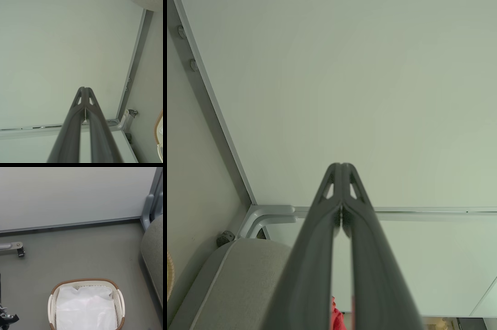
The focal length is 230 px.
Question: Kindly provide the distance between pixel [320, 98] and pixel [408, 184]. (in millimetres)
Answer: About 422 mm apart.

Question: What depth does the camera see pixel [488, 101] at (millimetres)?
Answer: 571 mm, roughly.

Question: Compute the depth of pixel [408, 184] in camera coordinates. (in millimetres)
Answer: Its depth is about 784 mm.

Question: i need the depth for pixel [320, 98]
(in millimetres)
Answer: I'd estimate 640 mm.

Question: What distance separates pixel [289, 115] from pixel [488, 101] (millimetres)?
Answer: Around 551 mm.

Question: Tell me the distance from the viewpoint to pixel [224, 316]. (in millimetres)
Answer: 542 mm from the camera.

